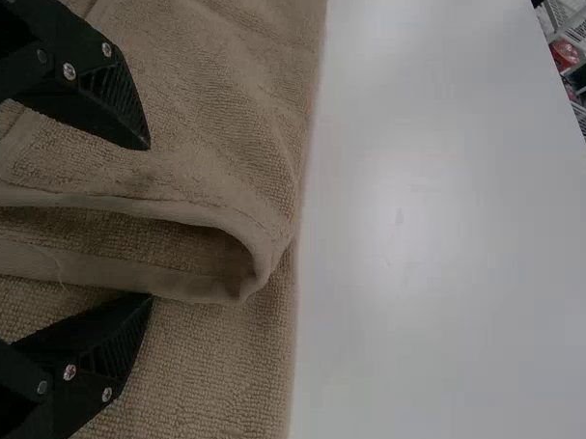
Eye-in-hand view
Tell me how far into the scene the point at (525, 107) sits, measured from the camera. [millimeters] Just the number.
Answer: 464
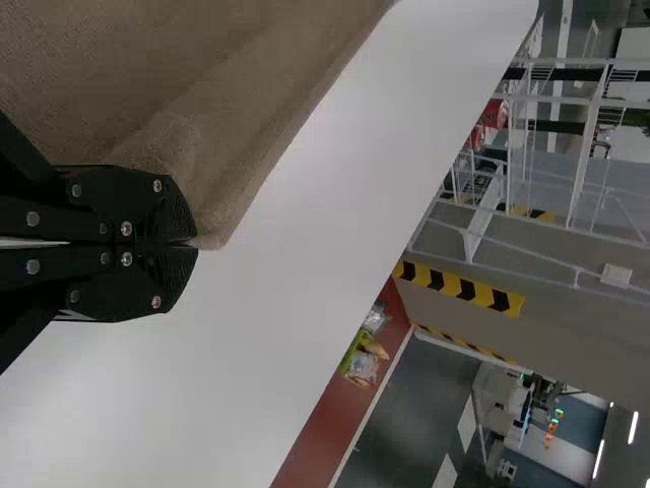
Tell me how far into the scene the point at (375, 177) sits, measured from the camera. [millimeters] Just the number.
Answer: 531
